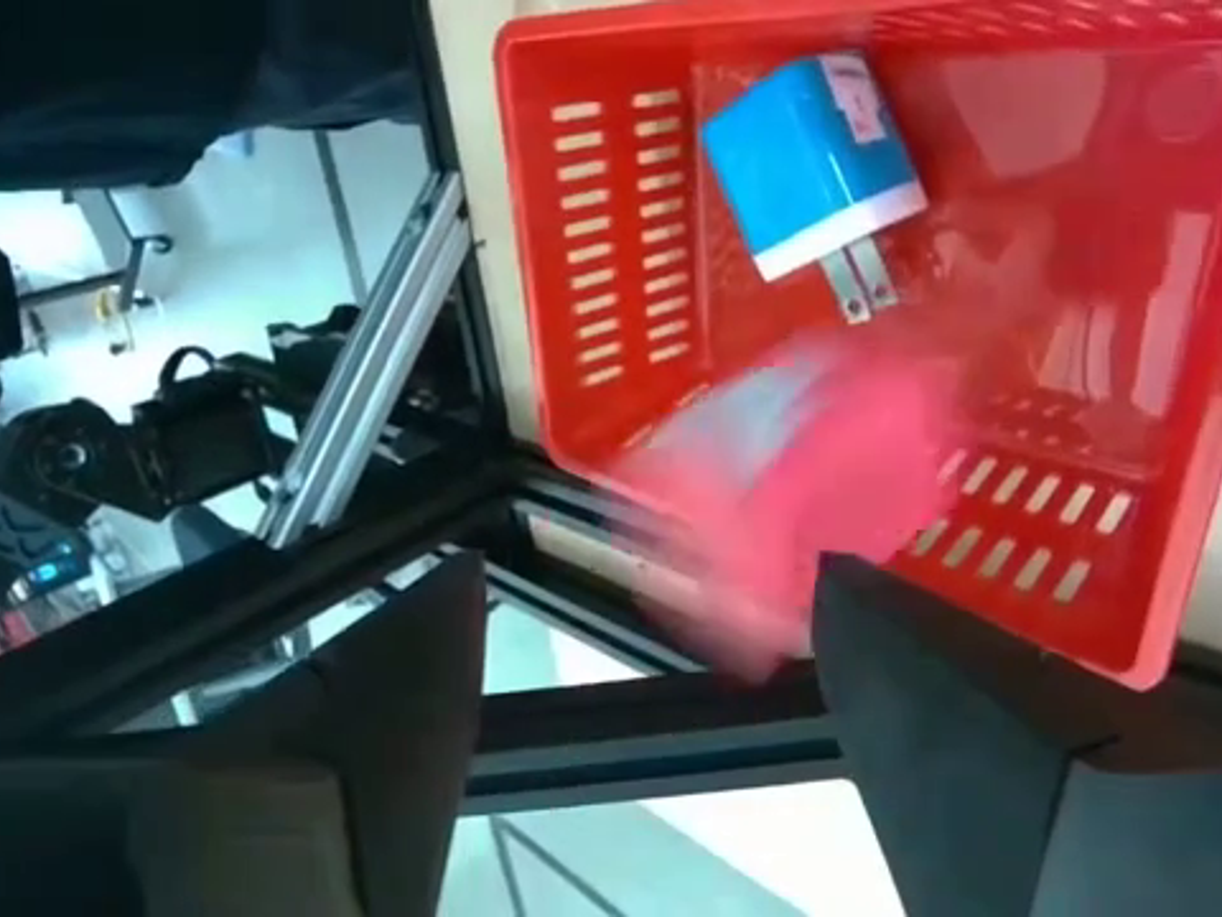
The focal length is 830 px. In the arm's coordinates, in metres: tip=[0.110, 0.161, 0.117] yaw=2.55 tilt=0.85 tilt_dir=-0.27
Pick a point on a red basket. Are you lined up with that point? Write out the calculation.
Red basket: at (1113, 118)
Going straight down, the gripper lands at: (1052, 325)
Error right in the picture ≈ -0.003 m
Error up in the picture ≈ 0.042 m
Picture right, in the arm's axes = (cos(yaw), sin(yaw)) = (cos(2.55), sin(2.55)) = (-0.830, 0.558)
Picture up, in the arm's axes = (-sin(yaw), cos(yaw)) = (-0.558, -0.830)
Move = error right * picture right + error up * picture up = -0.003 * (-0.830, 0.558) + 0.042 * (-0.558, -0.830) = (-0.021, -0.037) m
Target = tip + move = (0.110, 0.161) + (-0.021, -0.037) = (0.089, 0.124) m
Distance to move = sqrt((-0.021)^2 + (-0.037)^2) = 0.043 m
Lined up (within 0.02 m)? 0.043 >= 0.02, so no
